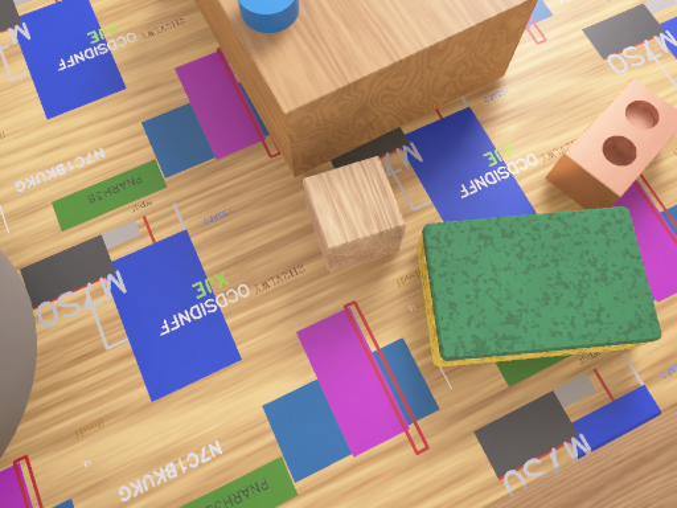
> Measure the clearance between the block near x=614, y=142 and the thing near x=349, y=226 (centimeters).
9
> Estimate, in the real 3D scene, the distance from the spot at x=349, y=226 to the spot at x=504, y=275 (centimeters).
8
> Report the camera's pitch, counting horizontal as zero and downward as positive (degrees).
72
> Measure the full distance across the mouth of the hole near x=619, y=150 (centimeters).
2
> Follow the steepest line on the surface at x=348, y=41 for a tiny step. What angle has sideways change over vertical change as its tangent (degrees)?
90
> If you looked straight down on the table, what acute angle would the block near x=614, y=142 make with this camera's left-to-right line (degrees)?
47
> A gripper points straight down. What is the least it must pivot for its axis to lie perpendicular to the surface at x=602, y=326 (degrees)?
0
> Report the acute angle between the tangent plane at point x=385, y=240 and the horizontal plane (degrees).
90
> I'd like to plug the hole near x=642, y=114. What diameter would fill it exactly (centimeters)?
2
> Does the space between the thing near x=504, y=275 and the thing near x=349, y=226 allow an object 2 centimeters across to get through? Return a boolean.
false
